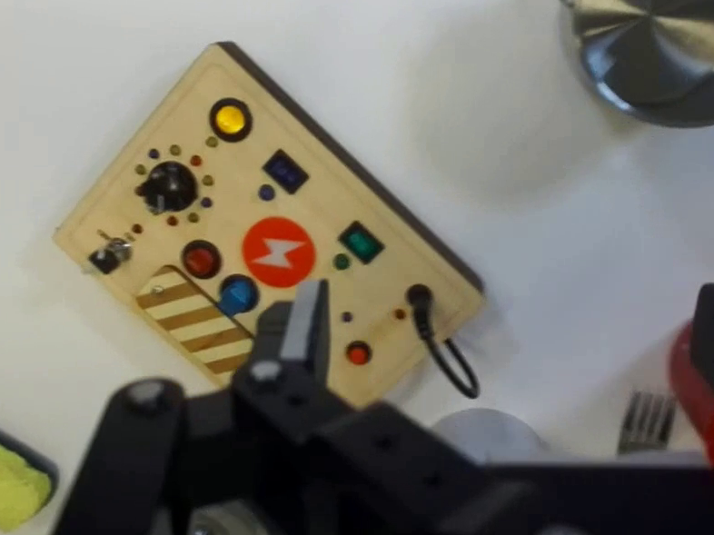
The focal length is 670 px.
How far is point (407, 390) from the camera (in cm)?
40.5
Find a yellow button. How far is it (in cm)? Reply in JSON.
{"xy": [230, 119], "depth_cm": 33.8}
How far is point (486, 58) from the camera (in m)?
0.34
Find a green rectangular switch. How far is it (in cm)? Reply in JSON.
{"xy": [360, 242], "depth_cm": 34.7}
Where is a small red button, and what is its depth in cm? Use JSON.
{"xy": [358, 352], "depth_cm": 36.4}
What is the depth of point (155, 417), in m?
0.10
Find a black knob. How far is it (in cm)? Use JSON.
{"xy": [171, 187], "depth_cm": 34.9}
